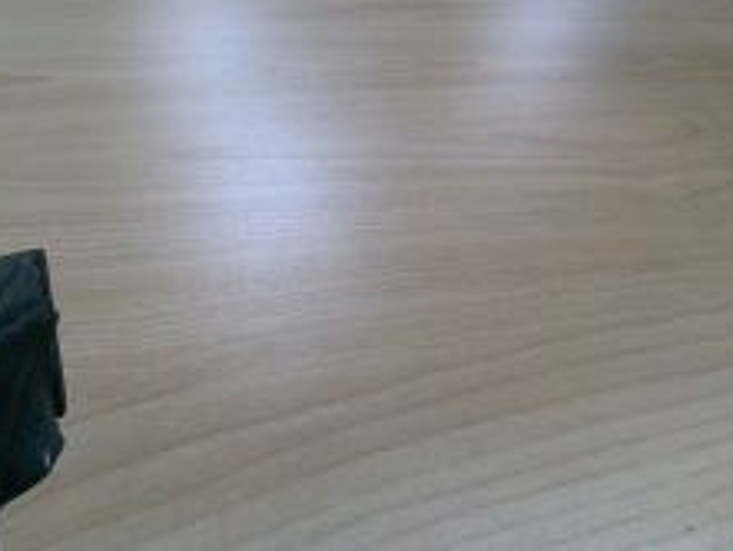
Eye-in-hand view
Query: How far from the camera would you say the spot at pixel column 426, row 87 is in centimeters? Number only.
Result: 28.8
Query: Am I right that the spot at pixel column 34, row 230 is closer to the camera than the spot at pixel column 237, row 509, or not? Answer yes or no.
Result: no
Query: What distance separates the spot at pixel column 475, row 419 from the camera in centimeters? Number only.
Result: 16.2
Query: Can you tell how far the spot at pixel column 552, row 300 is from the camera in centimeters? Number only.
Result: 19.9
